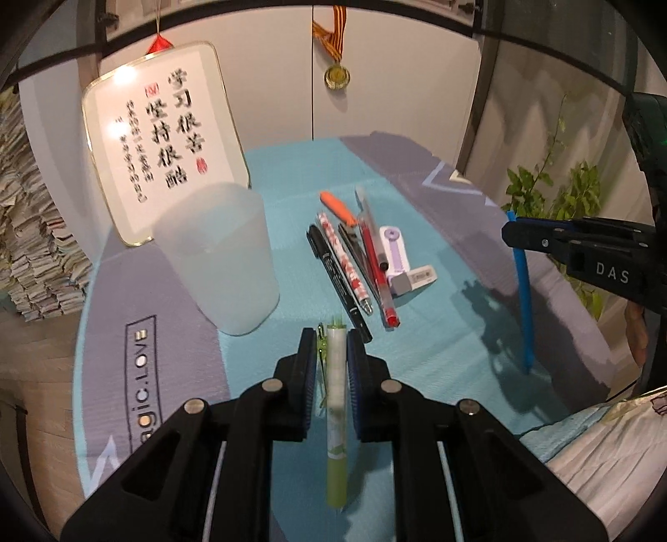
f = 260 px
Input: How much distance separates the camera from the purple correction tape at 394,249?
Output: ~240 millimeters
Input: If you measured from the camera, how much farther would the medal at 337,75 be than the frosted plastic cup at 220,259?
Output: ~349 millimeters
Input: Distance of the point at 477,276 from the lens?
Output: ~238 millimeters
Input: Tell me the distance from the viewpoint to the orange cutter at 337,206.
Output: ~287 millimeters
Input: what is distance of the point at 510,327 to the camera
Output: ~197 millimeters
